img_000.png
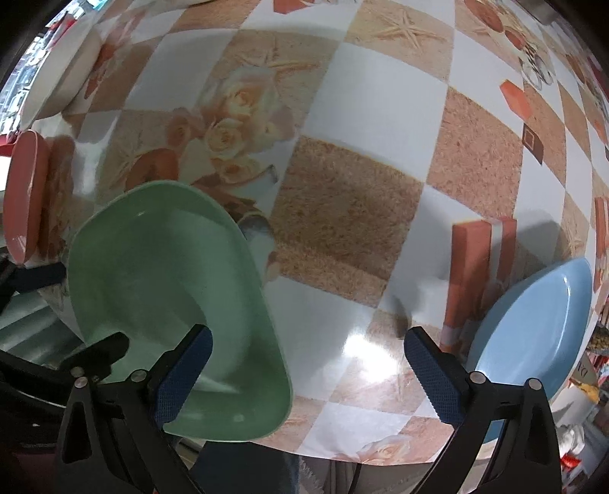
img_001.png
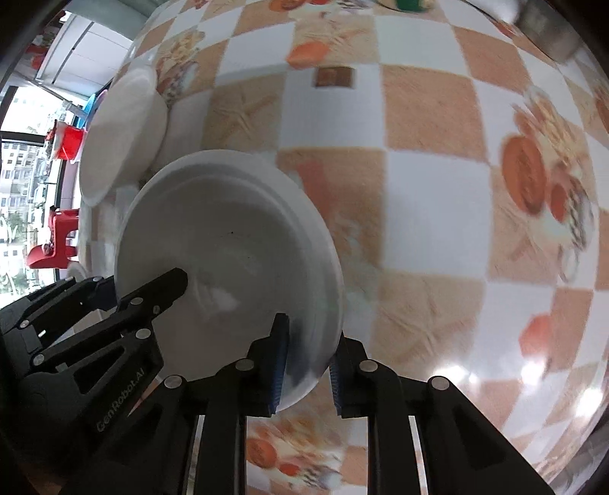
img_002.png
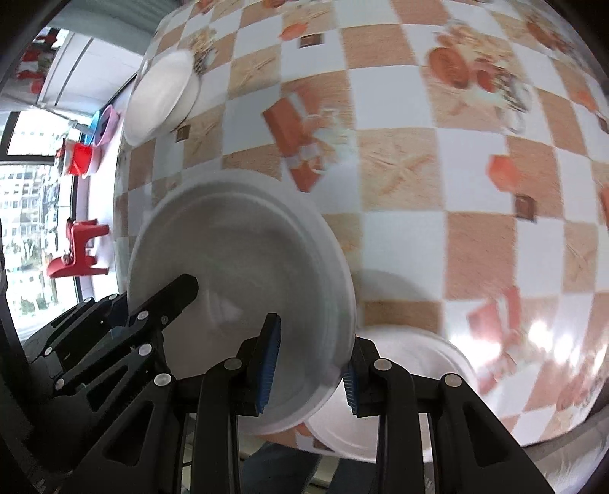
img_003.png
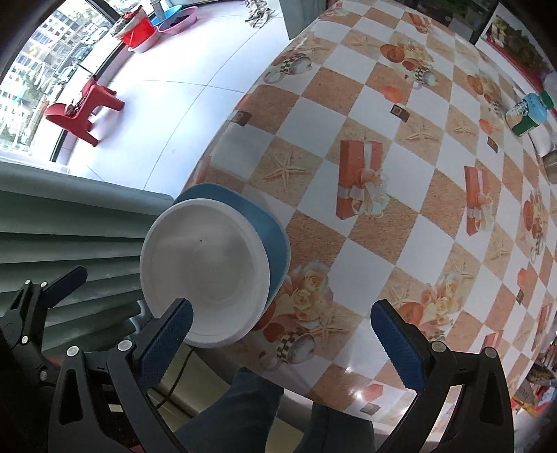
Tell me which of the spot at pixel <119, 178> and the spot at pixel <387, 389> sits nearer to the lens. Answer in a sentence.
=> Depth-wise, of the spot at pixel <119, 178> and the spot at pixel <387, 389>, the nearer is the spot at pixel <387, 389>.
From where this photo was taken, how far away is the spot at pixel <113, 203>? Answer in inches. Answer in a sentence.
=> The camera depth at the spot at pixel <113, 203> is 18.8 inches.
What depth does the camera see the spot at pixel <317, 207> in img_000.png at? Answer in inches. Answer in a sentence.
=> As far as I can tell, the spot at pixel <317, 207> in img_000.png is 4.7 inches from the camera.
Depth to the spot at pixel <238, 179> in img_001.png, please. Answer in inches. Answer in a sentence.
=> The picture puts the spot at pixel <238, 179> in img_001.png at a depth of 4.5 inches.
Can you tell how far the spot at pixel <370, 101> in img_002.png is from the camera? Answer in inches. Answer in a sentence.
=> Measured from the camera, the spot at pixel <370, 101> in img_002.png is 6.2 inches away.
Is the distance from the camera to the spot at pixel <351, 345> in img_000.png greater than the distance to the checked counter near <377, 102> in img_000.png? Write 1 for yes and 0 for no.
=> 1
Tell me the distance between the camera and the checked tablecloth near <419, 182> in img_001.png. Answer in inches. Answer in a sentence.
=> The estimated depth of the checked tablecloth near <419, 182> in img_001.png from the camera is 5.9 inches.
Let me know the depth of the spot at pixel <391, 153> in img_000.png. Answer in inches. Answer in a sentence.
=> Seen from the camera, the spot at pixel <391, 153> in img_000.png lies at a depth of 4.4 inches.
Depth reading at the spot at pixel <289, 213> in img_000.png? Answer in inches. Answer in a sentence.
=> The camera depth at the spot at pixel <289, 213> in img_000.png is 4.7 inches.
